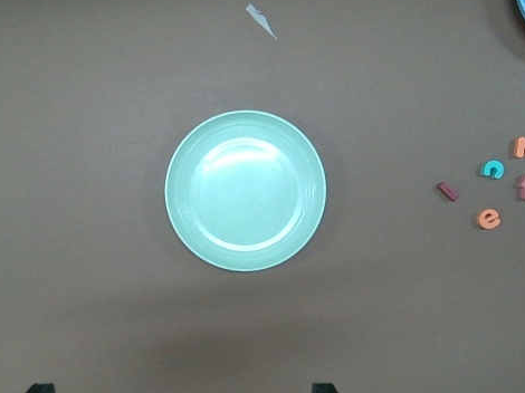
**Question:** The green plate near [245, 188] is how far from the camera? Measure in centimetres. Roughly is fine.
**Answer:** Roughly 55 centimetres

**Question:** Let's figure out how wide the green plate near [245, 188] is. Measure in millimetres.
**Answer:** Roughly 196 millimetres

